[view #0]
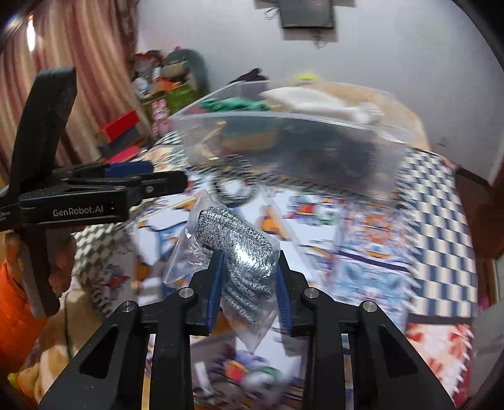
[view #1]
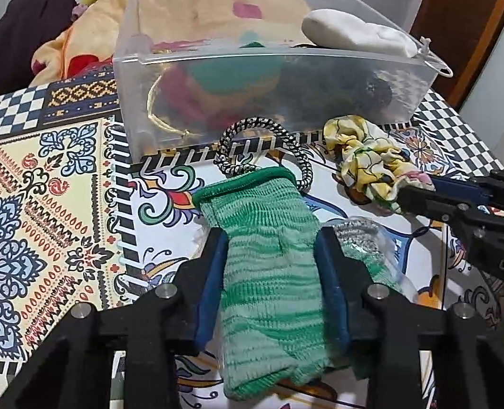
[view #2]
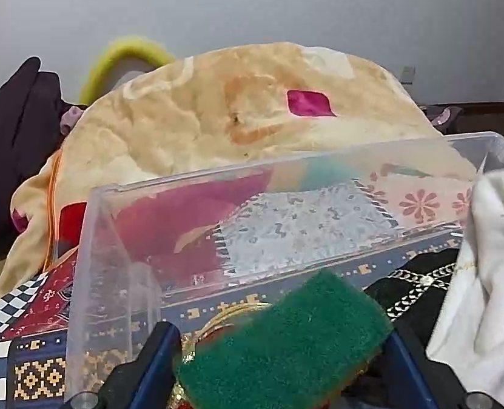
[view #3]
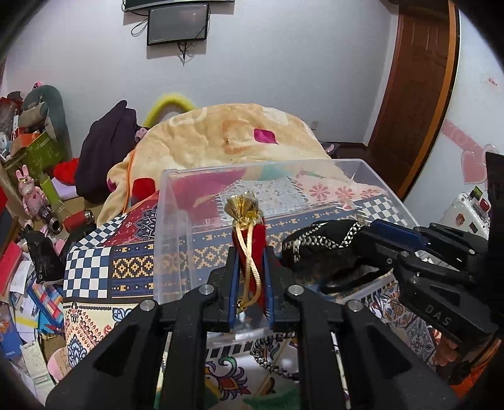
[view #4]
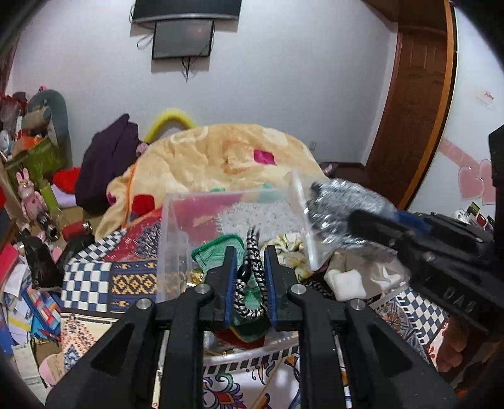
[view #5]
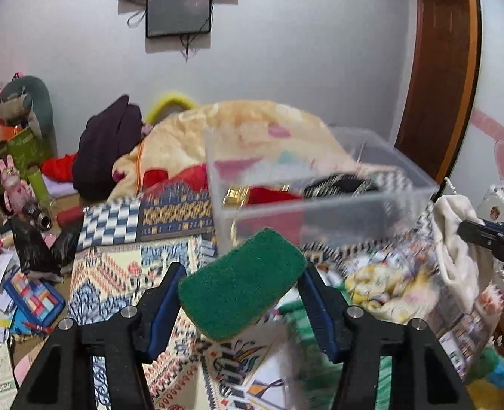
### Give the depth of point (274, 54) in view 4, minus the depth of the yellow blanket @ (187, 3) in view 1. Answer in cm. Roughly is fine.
92 cm

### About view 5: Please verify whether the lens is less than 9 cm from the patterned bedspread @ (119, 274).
nope

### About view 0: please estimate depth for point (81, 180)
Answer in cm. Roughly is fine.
9 cm

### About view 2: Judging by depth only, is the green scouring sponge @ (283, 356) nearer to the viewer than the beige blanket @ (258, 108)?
yep

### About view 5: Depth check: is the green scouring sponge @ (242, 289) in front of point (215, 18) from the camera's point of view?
yep

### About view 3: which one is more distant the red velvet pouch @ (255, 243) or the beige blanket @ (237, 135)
the beige blanket

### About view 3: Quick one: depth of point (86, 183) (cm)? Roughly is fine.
50 cm

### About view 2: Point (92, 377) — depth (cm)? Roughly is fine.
11 cm

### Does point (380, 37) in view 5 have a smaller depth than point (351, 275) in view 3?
nope

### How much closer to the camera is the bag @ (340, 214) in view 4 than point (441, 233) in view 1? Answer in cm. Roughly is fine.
5 cm

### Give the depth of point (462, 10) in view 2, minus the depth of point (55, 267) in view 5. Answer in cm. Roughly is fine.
108 cm

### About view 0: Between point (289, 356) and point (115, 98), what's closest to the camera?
point (289, 356)

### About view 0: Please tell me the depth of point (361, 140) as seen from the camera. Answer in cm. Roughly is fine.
13 cm

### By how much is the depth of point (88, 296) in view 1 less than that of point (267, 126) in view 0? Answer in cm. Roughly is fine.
3 cm

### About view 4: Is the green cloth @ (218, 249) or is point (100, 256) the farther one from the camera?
point (100, 256)

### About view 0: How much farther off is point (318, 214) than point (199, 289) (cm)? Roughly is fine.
8 cm

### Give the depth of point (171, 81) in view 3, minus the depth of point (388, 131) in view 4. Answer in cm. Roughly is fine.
-61 cm

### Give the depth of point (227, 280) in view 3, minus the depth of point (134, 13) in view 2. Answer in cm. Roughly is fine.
-114 cm

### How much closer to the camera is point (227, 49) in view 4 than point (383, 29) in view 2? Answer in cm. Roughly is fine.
46 cm

